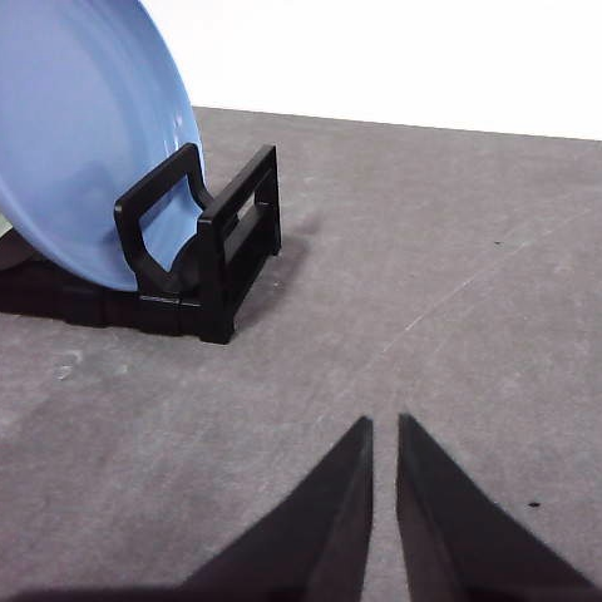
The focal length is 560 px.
For the fingertips to be even with the blue plate at (72, 139), the arm must advance twenty-three centimetres.
Horizontally, the blue plate at (72, 139) is offset from the gripper to the left.
